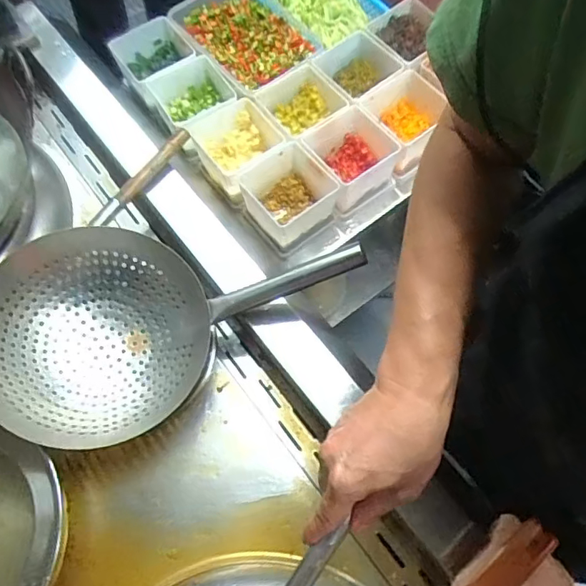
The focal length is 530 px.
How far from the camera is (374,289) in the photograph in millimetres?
1222

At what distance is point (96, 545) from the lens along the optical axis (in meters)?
0.661

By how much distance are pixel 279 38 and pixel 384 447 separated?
0.753 meters

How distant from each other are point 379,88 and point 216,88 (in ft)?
0.882

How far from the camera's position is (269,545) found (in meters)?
0.656

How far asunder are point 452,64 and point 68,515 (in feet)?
2.206

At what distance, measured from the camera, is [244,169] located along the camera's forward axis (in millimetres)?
803

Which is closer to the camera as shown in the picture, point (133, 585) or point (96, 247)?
point (133, 585)

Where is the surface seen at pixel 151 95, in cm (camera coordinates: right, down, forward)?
(-23.1, -32.4, 86.8)

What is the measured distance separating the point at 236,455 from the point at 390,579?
0.789ft

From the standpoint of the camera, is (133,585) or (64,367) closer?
(133,585)

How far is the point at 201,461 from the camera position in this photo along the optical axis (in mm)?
695

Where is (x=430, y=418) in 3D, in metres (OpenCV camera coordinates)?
(0.105, 0.095, 0.403)

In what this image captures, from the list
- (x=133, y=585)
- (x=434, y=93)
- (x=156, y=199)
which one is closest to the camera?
(x=133, y=585)

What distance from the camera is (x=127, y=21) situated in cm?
188.2

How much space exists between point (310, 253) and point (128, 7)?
4.598ft

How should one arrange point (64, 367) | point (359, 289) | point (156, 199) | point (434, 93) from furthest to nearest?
point (359, 289)
point (434, 93)
point (156, 199)
point (64, 367)

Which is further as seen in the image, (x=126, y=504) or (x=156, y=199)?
(x=156, y=199)

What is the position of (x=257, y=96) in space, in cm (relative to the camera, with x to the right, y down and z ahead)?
(-5.5, -30.7, 82.8)

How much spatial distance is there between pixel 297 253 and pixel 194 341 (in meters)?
0.224

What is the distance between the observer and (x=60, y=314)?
0.734 m

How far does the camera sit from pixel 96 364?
0.740m

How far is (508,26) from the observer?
0.988ft
